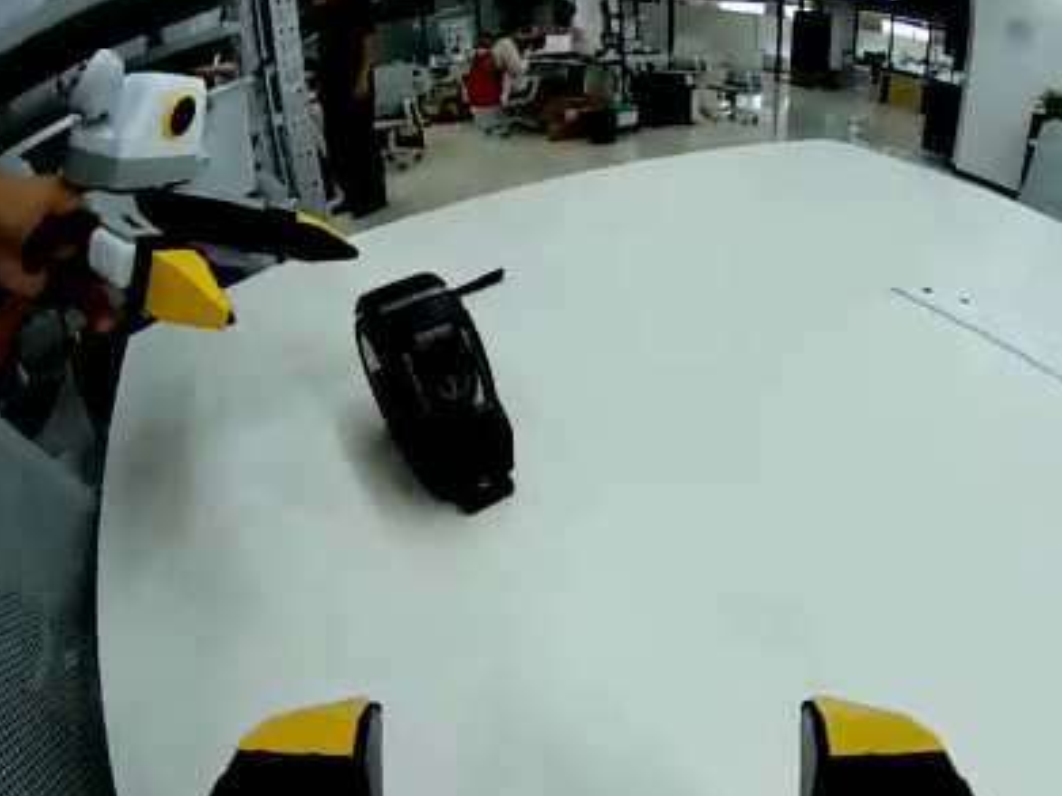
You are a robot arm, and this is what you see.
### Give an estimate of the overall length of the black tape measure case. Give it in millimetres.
107 millimetres

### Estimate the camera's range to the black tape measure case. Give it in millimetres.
223 millimetres

